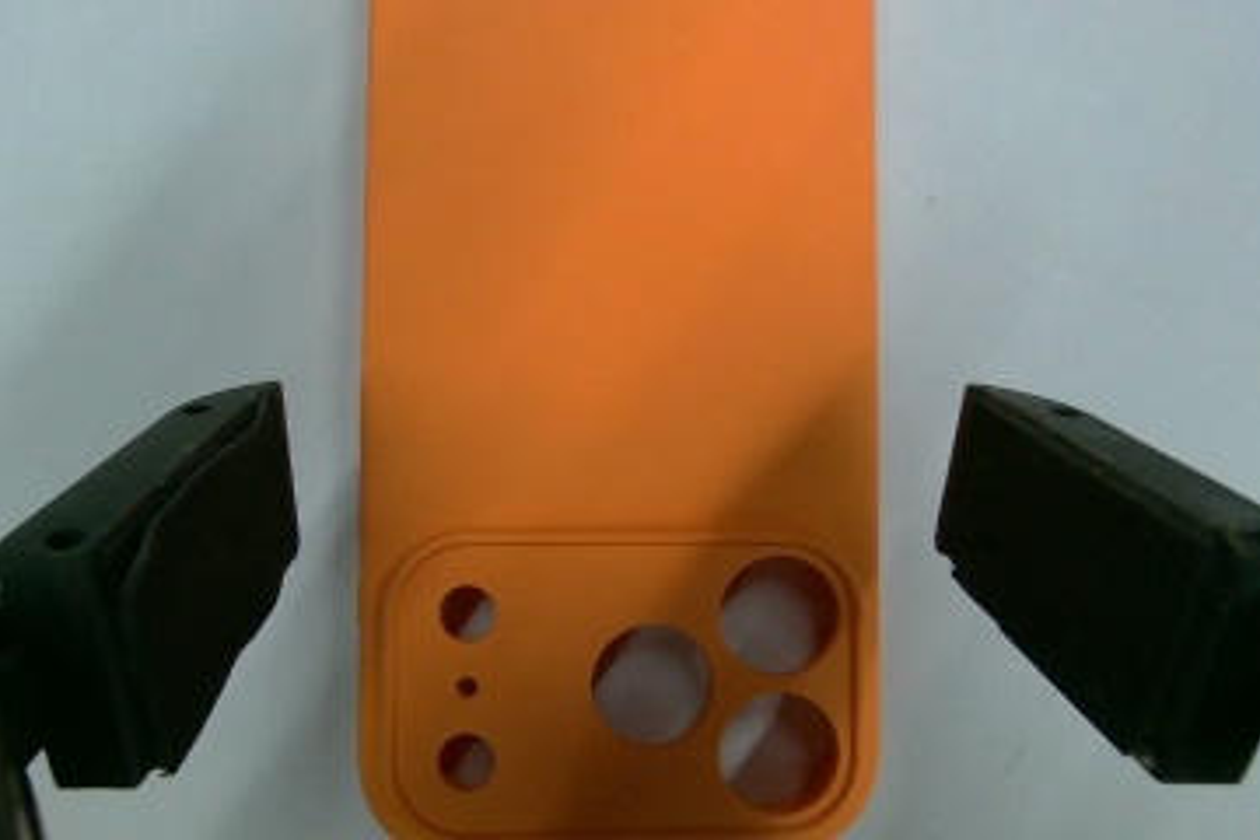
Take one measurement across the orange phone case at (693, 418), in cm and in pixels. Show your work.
True size ≈ 7.3 cm
Edge pixels: (365, 418), (876, 418)
Apparent size = 876 - 365 = 511 px
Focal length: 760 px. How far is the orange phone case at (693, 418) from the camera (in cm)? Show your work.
Depth = focal length · true size / apparent size = 760 · 7.3 / 511 = 10.9 cm
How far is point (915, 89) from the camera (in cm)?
12.4
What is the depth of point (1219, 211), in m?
0.126
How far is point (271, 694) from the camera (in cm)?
11.4
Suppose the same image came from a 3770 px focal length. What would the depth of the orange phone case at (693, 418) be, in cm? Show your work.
Depth = focal length · true size / apparent size = 3770 · 7.3 / 511 = 53.9 cm
